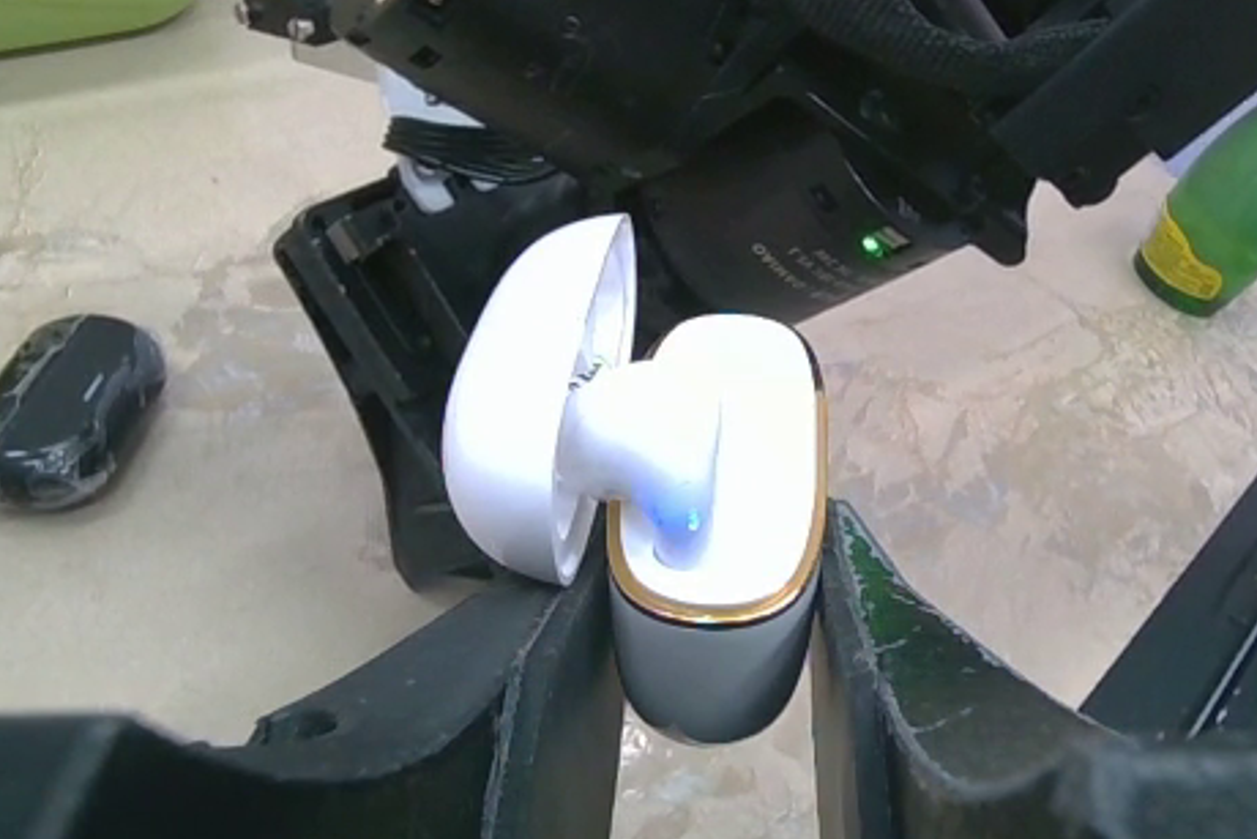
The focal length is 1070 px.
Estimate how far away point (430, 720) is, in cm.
7.1
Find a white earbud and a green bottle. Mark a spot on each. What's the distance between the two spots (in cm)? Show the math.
White earbud: pixel (638, 441), depth ≈ 10.2 cm
Green bottle: pixel (1250, 192), depth ≈ 55.6 cm
Gap in the image plane ≈ 27.4 cm
Depth gap = 55.6 − 10.2 = 45.4 cm
Total distance = √(gap in the image plane² + depth gap²) = √(27.4² + 45.4²) = 53.0 cm
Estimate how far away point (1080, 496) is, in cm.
46.5
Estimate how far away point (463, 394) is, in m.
0.101
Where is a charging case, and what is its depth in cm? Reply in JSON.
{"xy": [711, 632], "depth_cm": 10.2}
